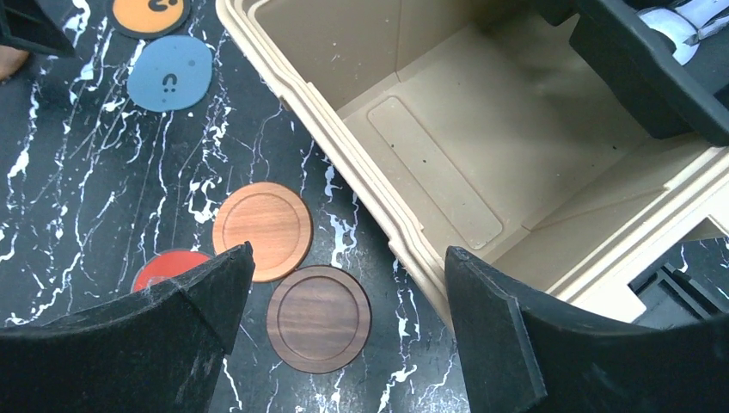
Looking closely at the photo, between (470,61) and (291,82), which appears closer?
(291,82)

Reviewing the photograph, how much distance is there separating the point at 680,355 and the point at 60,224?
440 mm

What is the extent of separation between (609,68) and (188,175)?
13.46 inches

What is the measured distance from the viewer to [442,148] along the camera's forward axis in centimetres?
34.8

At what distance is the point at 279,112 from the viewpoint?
1.191 feet

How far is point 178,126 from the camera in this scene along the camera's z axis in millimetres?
362

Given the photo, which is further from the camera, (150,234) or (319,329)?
(150,234)

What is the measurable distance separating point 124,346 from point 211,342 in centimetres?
4.2

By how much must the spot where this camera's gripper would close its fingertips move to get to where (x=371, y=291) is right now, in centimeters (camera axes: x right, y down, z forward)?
(1.4, 5.3, 17.6)

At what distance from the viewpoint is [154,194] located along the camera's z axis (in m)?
0.348

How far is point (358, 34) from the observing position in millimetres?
275

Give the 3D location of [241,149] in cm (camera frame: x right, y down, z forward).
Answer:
(-11.8, -5.8, 35.6)

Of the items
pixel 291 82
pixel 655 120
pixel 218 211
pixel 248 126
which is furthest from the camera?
pixel 248 126

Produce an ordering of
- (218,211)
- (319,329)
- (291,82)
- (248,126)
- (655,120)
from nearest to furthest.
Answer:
1. (291,82)
2. (655,120)
3. (319,329)
4. (218,211)
5. (248,126)

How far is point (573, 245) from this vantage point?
19.8cm

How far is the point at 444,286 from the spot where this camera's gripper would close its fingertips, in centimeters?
4.4

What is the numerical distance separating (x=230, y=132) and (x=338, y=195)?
0.123 m

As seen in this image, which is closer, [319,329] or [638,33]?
[638,33]

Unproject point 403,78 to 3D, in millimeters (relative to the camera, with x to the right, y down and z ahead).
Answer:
(37, -127, 359)

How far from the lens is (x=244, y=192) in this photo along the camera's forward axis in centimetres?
34.0

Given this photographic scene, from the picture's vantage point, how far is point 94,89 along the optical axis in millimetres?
372

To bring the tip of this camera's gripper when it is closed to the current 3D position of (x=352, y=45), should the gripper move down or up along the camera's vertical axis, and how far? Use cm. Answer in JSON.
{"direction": "up", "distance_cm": 14.2}

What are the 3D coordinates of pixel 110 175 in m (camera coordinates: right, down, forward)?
(-0.244, -0.034, 0.353)

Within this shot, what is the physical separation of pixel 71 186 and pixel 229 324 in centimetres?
33.3

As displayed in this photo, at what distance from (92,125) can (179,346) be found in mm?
373

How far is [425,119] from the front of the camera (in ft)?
1.160

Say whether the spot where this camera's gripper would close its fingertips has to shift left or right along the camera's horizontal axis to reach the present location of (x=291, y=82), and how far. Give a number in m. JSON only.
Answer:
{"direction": "left", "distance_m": 0.026}
